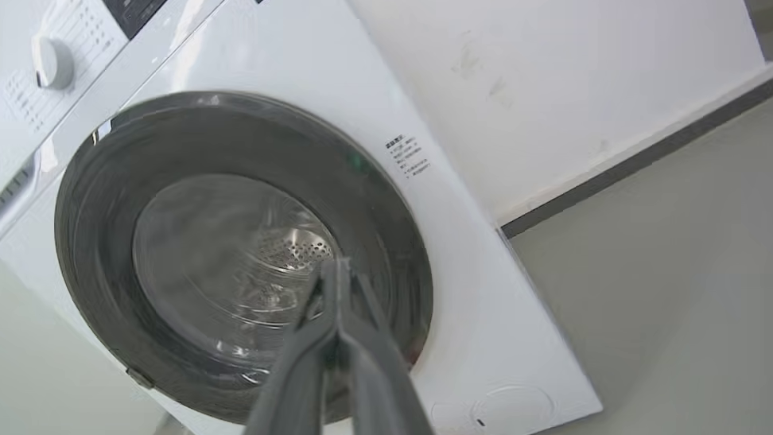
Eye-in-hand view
Quick check: width of the white dial?
(A) 0.082 m
(B) 0.020 m
(C) 0.040 m
Answer:
C
